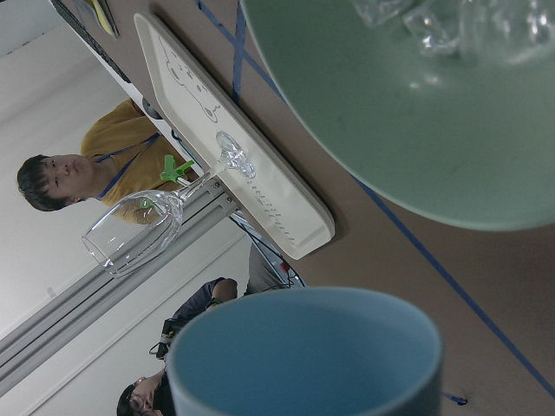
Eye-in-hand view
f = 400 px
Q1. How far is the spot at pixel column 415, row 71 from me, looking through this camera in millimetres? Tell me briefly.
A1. It's about 170 mm away.

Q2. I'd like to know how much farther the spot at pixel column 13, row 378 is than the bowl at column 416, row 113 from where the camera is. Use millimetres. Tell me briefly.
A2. 402 mm farther.

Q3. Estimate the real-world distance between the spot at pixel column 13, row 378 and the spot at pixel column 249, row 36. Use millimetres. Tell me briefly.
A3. Roughly 584 mm.

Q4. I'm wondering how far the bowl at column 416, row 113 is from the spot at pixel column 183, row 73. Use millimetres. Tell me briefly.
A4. I'd say 345 mm.

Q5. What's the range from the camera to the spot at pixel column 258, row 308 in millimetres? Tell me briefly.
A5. Its depth is about 193 mm.

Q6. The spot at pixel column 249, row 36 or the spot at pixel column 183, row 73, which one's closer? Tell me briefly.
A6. Pretty sure it's the spot at pixel column 249, row 36.

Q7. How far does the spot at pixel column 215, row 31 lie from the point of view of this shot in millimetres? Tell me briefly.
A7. Depth: 324 mm.

